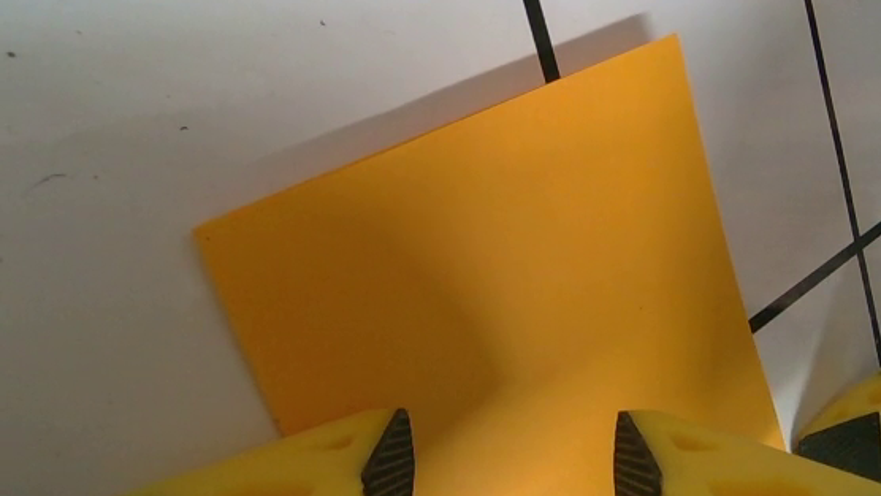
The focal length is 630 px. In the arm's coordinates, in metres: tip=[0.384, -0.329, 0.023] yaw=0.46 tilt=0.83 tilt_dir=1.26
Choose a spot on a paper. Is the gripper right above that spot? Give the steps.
Paper: at (493, 255)
Where the gripper would land: (470, 423)
Offset right in the image ≈ 0.004 m
Offset up in the image ≈ 0.028 m
Image right, in the arm's axes = (cos(yaw), sin(yaw)) = (cos(0.46), sin(0.46)) = (0.896, 0.444)
Image up, in the arm's axes = (-sin(yaw), cos(yaw)) = (-0.444, 0.896)
Move = offset right · image right + offset up · image up = 0.004 · (0.896, 0.444) + 0.028 · (-0.444, 0.896) = (-0.009, 0.027) m
Goal = tip + move = (0.384, -0.329) + (-0.009, 0.027) = (0.375, -0.302) m
Distance to move = √((-0.009)² + 0.027²) = 0.028 m
Lined up (within 0.02 m)? 0.028 ≥ 0.02, so no
